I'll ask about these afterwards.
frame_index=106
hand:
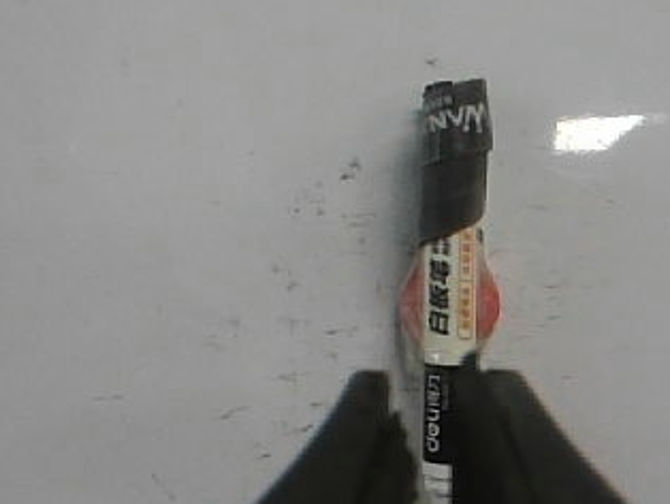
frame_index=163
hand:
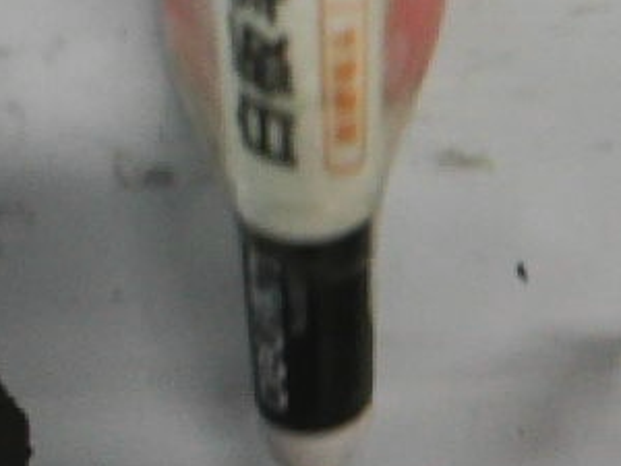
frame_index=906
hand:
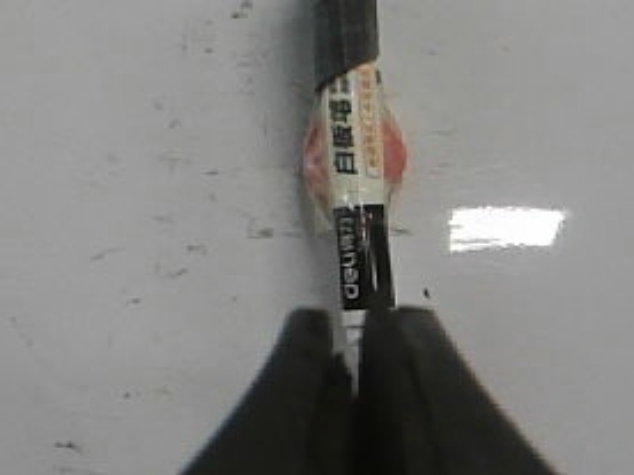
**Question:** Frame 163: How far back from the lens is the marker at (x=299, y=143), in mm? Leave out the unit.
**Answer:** 101

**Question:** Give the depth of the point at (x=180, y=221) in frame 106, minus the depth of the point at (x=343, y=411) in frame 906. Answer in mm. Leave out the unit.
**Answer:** 227

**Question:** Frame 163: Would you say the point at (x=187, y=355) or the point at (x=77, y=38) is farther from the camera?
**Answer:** point at (x=187, y=355)

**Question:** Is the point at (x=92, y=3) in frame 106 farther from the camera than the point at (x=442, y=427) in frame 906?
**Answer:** yes

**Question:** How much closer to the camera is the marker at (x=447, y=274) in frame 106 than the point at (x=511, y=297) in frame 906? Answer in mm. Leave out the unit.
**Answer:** 50

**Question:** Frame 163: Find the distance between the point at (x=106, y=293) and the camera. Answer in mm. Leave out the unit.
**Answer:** 151

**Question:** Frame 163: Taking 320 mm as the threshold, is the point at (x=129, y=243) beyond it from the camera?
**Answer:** no

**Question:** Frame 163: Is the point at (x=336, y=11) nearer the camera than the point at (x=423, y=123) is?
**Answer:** yes

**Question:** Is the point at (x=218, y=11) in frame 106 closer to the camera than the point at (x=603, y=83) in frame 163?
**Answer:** no

